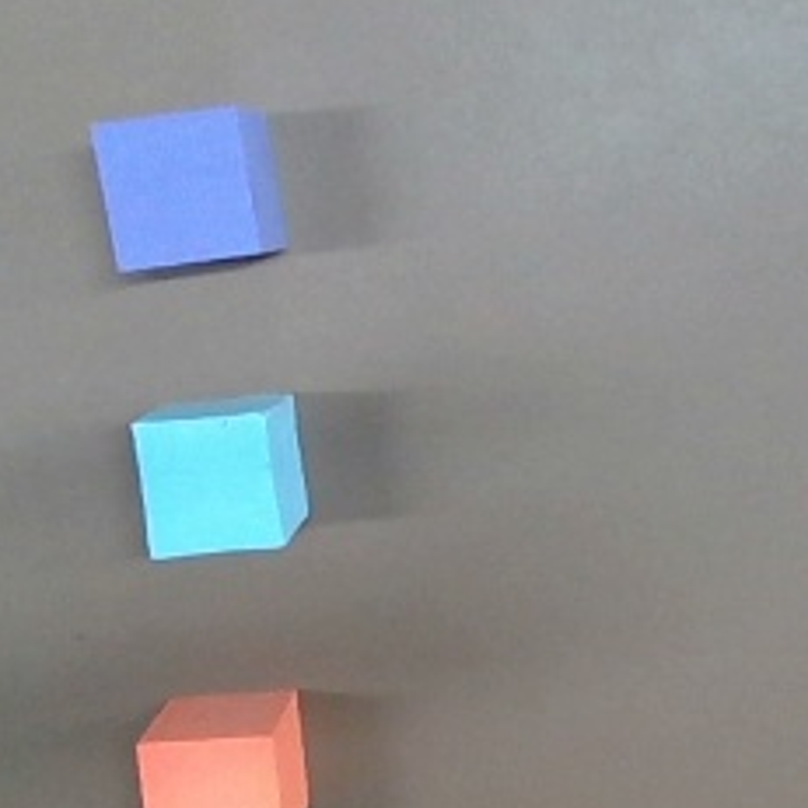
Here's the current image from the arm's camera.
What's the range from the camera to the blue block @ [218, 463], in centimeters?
Looking through the camera, the blue block @ [218, 463] is about 56.9 cm away.
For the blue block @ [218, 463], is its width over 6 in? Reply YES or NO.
NO
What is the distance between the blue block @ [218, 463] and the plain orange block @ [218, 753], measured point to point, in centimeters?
Taking depth into account, the blue block @ [218, 463] and the plain orange block @ [218, 753] are 13.5 cm apart.
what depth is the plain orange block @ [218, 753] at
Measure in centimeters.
Along the camera's viewing axis, the plain orange block @ [218, 753] is 60.5 cm out.
